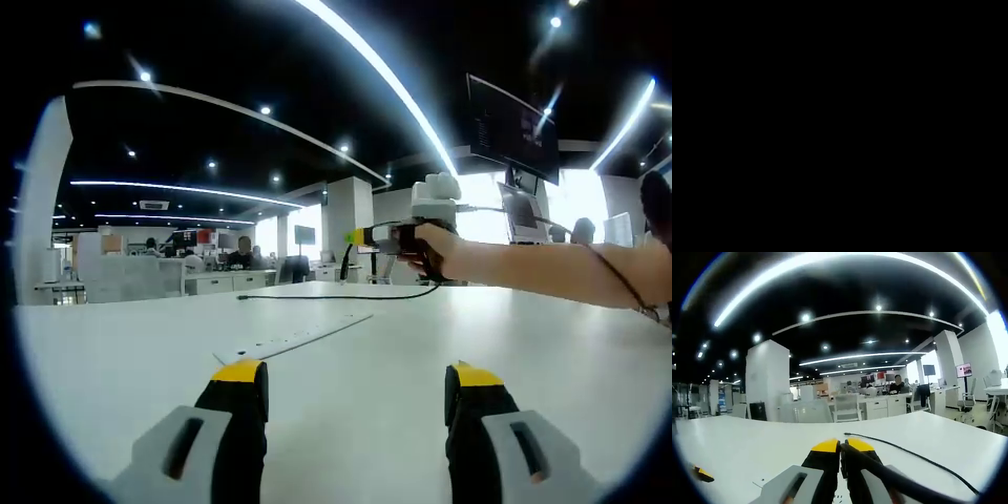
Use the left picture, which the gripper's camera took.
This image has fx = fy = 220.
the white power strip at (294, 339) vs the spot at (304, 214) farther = the spot at (304, 214)
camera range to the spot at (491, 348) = 21.5 centimetres
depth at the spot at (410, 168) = 447.0 centimetres
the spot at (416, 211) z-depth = 30.1 centimetres
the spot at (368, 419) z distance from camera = 13.0 centimetres
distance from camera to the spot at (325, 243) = 616.8 centimetres
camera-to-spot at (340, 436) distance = 11.1 centimetres
